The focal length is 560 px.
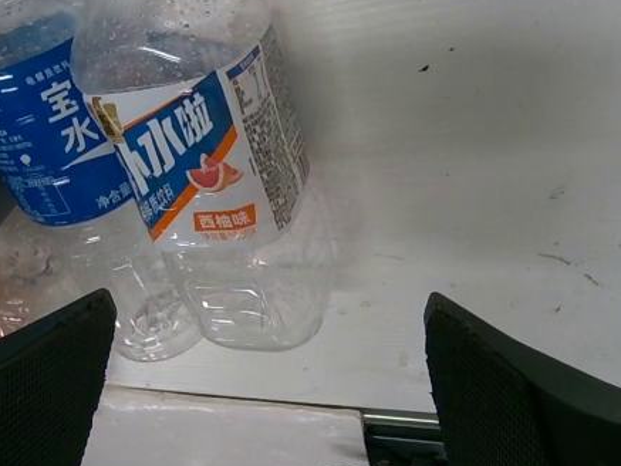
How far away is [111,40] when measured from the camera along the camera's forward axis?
0.178 m

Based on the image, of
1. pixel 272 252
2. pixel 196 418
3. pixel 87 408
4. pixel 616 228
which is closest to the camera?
pixel 87 408

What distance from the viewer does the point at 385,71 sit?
0.742ft

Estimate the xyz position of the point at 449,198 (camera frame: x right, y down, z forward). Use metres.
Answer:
(0.064, -0.016, 0.260)

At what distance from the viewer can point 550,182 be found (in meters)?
0.244

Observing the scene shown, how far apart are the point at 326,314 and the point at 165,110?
182 millimetres

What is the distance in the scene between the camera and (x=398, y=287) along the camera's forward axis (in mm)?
306

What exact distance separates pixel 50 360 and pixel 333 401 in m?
0.307

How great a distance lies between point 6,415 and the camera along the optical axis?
92mm

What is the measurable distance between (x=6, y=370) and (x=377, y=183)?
19.6cm

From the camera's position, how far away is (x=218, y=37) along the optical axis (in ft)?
0.585

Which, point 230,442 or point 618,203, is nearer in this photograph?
point 618,203

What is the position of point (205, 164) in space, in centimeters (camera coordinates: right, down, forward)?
(-3.7, -2.4, 19.5)

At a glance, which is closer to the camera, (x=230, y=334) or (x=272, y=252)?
(x=272, y=252)

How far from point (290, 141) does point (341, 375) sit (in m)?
0.200

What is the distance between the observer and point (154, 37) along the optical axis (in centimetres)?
17.5

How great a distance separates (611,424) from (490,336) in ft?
0.154

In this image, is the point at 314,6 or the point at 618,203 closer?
the point at 314,6

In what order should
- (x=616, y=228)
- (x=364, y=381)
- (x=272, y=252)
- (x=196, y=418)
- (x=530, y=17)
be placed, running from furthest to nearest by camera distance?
(x=196, y=418), (x=364, y=381), (x=616, y=228), (x=272, y=252), (x=530, y=17)

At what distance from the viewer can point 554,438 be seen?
7.4 centimetres

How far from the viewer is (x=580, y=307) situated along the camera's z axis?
289 mm

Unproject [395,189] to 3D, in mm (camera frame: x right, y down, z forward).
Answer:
(40, -20, 263)

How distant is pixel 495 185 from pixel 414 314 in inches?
3.83
